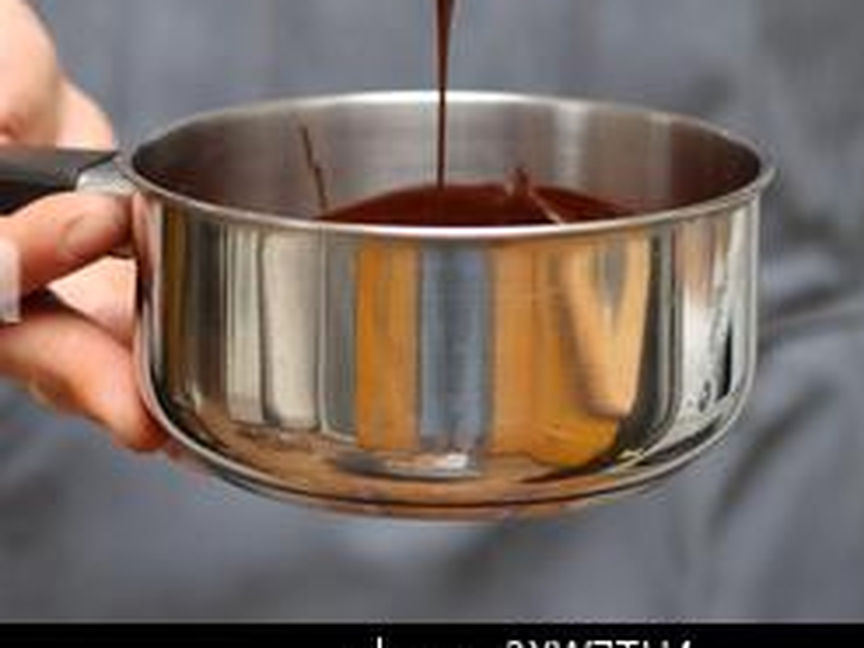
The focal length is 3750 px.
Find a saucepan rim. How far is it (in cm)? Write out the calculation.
Pixel: (442, 229)
Edge pixels: (120, 166), (771, 173)
Size in the image = sqrt((771 - 120)^2 + (173 - 166)^2) = 651 px
Actual size ≈ 16.0 cm
Distance from the camera = focal length * actual size / size in the image = 3750 * 16.0 / 651 = 92.2 cm
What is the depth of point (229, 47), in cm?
132.0
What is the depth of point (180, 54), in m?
1.32
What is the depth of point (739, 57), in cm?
134.5
